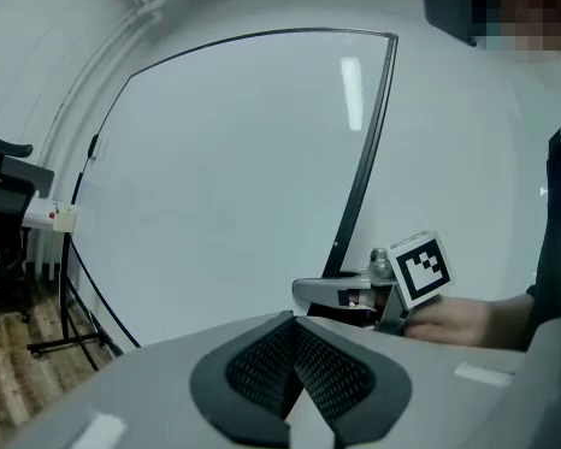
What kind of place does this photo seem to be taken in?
It looks like an indoor office or lab room with pale walls and a wood-look floor.
Checking: how far is the surface at 210,216 from my camera right now? Answer in meters. Just the number.
0.359
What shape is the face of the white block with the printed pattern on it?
Roughly square
Not the pixel distance, the real one: how far is the whiteboard seen at 234,173 from the surface at 388,313? Answer in meters. Just the number.
0.351
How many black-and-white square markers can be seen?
There is one black-and-white square marker in view.
